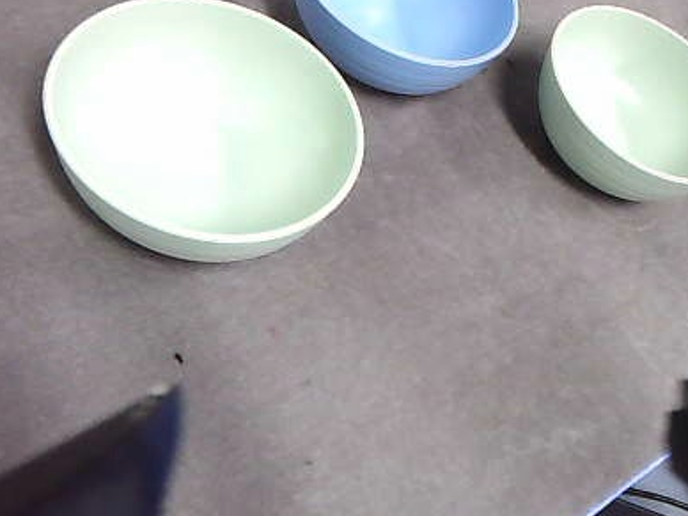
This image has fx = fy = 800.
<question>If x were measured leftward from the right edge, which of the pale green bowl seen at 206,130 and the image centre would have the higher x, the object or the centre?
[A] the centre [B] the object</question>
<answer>[B] the object</answer>
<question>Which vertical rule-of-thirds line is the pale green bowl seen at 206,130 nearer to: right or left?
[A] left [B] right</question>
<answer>[A] left</answer>
